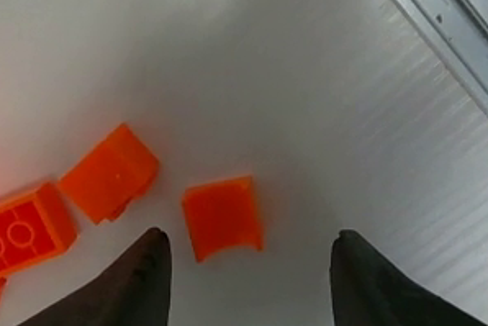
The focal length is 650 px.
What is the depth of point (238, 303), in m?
0.159
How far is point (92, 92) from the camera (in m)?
0.147
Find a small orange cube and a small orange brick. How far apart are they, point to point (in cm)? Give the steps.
Small orange cube: at (223, 221), depth ≈ 15.0 cm
Small orange brick: at (27, 230), depth ≈ 14.7 cm
Difference in the image plane ≈ 4.5 cm
Depth difference = 15.0 - 14.7 = 0.3 cm
Total distance = √(difference in the image plane² + depth difference²) = √(4.5² + 0.3²) = 4.5 cm
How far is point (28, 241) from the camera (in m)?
0.148
